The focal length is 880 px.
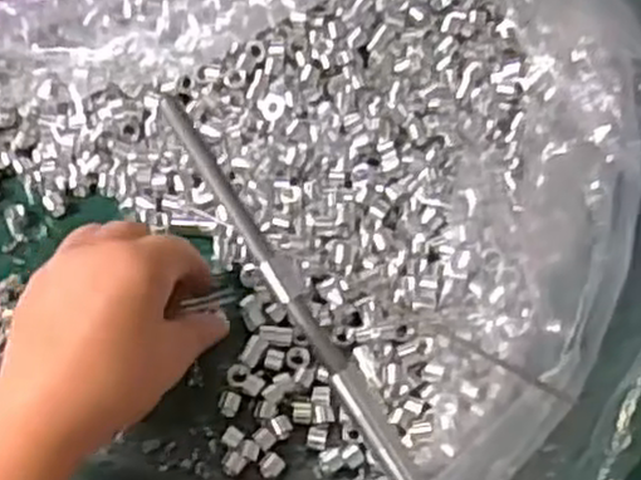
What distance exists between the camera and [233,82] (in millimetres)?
511

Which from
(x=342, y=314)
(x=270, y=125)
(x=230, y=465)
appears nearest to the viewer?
(x=230, y=465)

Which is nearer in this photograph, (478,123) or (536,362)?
(536,362)

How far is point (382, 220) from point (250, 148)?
0.08 meters

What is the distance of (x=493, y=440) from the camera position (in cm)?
41.4

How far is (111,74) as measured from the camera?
0.51 meters

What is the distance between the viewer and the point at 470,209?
1.593 feet

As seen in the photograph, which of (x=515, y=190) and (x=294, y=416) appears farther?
(x=515, y=190)

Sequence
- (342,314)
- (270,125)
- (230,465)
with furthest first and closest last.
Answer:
(270,125)
(342,314)
(230,465)

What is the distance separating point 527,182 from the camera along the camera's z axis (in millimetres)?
472

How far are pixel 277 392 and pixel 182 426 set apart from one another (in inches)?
1.95

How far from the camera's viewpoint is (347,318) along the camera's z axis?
45.5cm

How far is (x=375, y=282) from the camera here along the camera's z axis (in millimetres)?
458

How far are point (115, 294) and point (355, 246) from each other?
151 mm

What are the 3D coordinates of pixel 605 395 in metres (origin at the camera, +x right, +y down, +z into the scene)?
(0.132, 0.073, 0.423)

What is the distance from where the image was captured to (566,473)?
16.06 inches

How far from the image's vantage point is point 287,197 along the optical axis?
0.48 metres

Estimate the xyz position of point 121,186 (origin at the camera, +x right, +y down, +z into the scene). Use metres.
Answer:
(-0.112, -0.030, 0.492)

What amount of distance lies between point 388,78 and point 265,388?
190mm

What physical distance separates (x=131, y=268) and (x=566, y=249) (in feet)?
0.75

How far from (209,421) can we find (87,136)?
18.2 cm

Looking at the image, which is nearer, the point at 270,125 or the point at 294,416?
the point at 294,416

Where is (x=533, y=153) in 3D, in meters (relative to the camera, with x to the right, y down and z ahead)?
(0.109, -0.043, 0.482)
